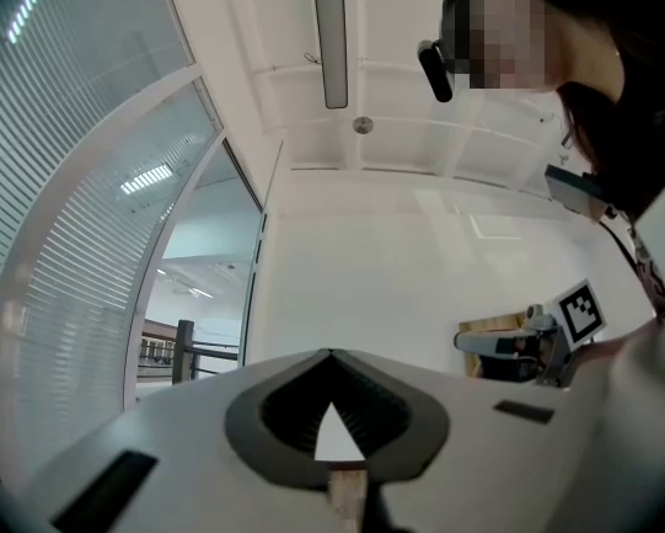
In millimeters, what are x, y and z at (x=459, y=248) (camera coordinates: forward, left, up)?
(1855, -1437, 200)

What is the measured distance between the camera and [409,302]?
1657 millimetres

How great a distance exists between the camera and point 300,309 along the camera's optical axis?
169.3 cm

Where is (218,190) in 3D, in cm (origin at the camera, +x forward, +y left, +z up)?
(270.7, 194.0, 127.9)

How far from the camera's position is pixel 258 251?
5.331 feet

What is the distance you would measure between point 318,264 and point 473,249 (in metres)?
1.787

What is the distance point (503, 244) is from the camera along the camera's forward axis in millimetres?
1844

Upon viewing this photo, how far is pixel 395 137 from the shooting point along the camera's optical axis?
86.07 inches

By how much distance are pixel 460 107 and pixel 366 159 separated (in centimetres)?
150.2

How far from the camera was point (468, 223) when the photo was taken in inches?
78.57

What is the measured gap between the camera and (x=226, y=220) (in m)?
2.412

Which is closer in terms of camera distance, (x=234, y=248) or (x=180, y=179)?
(x=180, y=179)

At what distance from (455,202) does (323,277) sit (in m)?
2.173

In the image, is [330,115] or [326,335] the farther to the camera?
[330,115]

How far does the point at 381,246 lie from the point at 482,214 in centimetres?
162.6

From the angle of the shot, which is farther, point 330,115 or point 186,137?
point 330,115

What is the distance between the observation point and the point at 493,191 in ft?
7.863

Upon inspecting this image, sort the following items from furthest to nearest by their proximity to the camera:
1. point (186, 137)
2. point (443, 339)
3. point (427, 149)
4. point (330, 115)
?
point (427, 149), point (330, 115), point (443, 339), point (186, 137)

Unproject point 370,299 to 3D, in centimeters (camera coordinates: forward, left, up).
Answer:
(169.5, -35.4, -31.1)

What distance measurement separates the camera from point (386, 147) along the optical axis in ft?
7.658

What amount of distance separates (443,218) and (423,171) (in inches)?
41.87

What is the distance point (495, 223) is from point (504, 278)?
0.835 m

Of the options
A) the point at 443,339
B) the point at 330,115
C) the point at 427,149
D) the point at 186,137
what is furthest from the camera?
the point at 427,149
